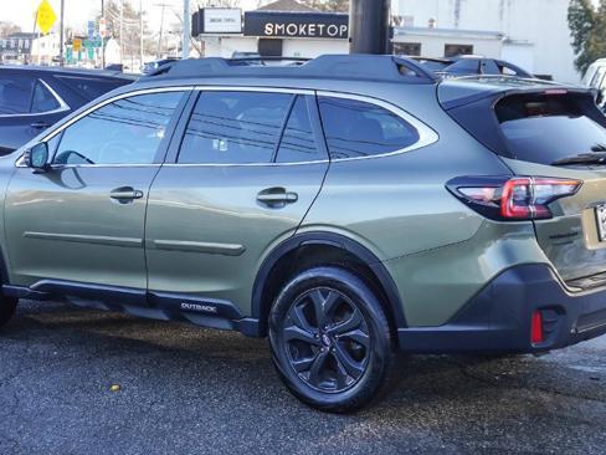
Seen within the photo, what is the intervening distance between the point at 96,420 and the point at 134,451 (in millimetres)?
456

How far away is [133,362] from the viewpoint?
567 cm

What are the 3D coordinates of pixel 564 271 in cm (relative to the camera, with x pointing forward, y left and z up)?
(437, -122, -21)

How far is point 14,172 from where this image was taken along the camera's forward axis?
232 inches

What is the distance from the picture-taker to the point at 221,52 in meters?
42.5

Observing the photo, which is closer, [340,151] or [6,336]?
[340,151]

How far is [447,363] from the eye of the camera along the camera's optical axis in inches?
226

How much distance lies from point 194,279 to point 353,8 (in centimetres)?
1546

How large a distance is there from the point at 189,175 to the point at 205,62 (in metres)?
0.77

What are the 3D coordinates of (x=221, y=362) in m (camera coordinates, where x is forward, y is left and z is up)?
(5.71, 0.50, -0.83)

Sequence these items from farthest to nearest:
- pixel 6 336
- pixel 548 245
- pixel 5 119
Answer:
pixel 5 119 → pixel 6 336 → pixel 548 245

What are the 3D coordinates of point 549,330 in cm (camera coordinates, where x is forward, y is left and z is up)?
(430, -113, -47)

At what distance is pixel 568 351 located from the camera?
6.08m

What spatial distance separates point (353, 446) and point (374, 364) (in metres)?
0.42

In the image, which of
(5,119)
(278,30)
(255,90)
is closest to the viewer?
(255,90)

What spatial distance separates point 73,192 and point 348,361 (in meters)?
2.02

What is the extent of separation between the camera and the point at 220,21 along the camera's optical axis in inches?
1084

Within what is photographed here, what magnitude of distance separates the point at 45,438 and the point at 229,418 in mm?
914

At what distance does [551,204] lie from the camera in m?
4.29

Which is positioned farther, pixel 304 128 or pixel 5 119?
pixel 5 119

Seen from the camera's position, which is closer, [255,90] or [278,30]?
[255,90]

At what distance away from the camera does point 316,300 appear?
15.6ft

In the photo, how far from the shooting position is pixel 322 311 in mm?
4739
